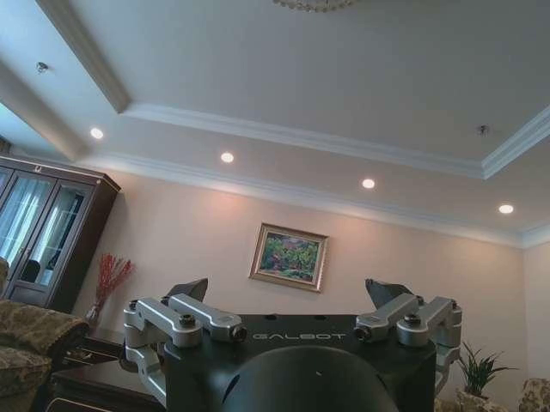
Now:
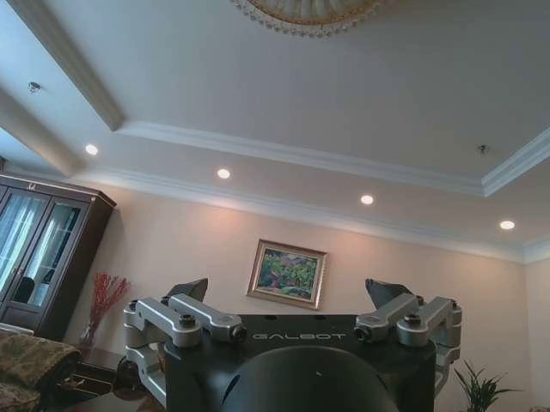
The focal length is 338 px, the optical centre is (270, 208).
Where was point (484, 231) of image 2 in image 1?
[483, 215]
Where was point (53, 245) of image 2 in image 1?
[59, 226]
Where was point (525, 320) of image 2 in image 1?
[522, 303]
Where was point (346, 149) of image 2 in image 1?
[349, 132]
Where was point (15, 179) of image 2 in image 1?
[22, 162]
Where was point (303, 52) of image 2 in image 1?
[308, 30]
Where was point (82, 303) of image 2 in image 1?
[87, 284]
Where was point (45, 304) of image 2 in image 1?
[51, 283]
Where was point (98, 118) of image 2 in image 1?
[104, 100]
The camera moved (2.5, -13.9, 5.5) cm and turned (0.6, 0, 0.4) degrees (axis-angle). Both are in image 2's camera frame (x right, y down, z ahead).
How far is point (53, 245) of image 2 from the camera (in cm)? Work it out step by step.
Same point in image 1: (59, 226)
Lens distortion: small
With the camera's turn undone = (59, 226) rotated by (-0.6, 0, -0.4) degrees = (59, 231)
Parallax in y = 231 - 245 = -14 px
Pixels from centre = 231 - 208 = 23 px
Depth = (focal length · move down - pixels from centre · move ahead) / parallax = (338 · (-13.9) - 23 · 5.5) / (-14) = (-4698.2 - 126.5) / (-14) = -4824.7 / (-14) = 344.6 cm
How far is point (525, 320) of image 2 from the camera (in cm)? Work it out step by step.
Same point in image 1: (522, 303)
Lens distortion: small
With the camera's turn undone = (522, 303) rotated by (-0.6, 0, -0.4) degrees = (523, 305)
Parallax in y = 305 - 320 = -15 px
Pixels from centre = 305 - 208 = 97 px
Depth = (focal length · move down - pixels from centre · move ahead) / parallax = (338 · (-13.9) - 97 · 5.5) / (-15) = (-4698.2 - 533.5) / (-15) = -5231.7 / (-15) = 348.8 cm
